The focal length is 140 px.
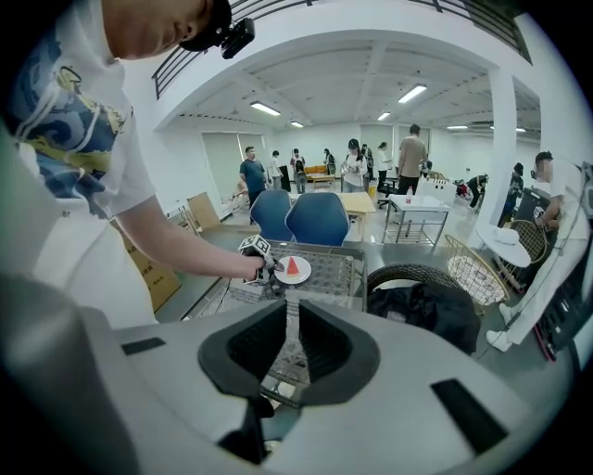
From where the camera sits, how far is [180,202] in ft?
7.34

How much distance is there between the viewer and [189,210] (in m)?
2.80

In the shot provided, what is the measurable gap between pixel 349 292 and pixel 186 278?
2.02 meters

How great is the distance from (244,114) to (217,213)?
3.00 meters

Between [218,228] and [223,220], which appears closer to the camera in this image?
[218,228]

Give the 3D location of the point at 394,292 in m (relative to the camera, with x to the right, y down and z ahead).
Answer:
(0.418, 0.247, 0.500)

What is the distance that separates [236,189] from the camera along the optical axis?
4.32 m

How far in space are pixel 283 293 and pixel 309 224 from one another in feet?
1.84

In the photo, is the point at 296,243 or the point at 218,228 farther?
the point at 218,228

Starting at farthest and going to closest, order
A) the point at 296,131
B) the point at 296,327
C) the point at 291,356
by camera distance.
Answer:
the point at 296,131
the point at 296,327
the point at 291,356

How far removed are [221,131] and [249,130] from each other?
1355 millimetres

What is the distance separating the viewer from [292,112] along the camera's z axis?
11.698 ft

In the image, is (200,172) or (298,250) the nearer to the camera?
(298,250)

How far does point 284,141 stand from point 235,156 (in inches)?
98.17

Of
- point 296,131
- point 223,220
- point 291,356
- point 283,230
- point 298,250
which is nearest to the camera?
point 291,356

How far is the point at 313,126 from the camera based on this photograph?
4890 millimetres

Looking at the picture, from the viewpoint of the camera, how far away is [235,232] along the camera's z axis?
8.789 feet

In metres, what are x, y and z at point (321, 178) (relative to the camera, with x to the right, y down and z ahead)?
(0.973, -2.097, 4.983)

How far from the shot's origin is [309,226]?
38.12 inches

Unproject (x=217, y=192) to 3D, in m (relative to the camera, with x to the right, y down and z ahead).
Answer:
(-2.191, -1.174, 3.521)

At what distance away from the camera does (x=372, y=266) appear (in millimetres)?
1422

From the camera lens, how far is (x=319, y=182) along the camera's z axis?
5.34 m

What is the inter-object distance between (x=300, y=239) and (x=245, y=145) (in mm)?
4872
